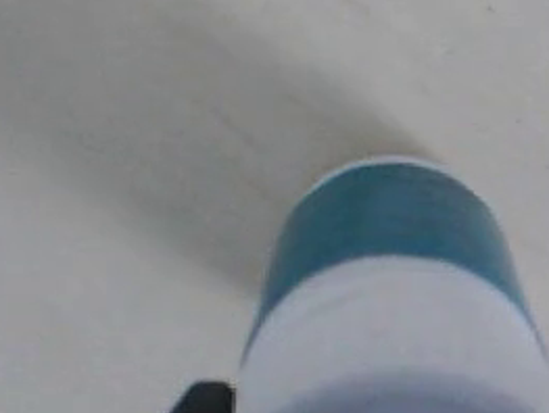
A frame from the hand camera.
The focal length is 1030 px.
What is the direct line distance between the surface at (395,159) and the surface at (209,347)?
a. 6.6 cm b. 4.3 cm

b

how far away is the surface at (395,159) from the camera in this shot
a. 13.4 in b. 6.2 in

b

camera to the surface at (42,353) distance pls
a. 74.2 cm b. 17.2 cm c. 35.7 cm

b

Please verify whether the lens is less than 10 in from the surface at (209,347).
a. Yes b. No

a

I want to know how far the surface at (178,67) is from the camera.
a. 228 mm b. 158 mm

b

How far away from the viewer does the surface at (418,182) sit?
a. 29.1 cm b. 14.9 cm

b

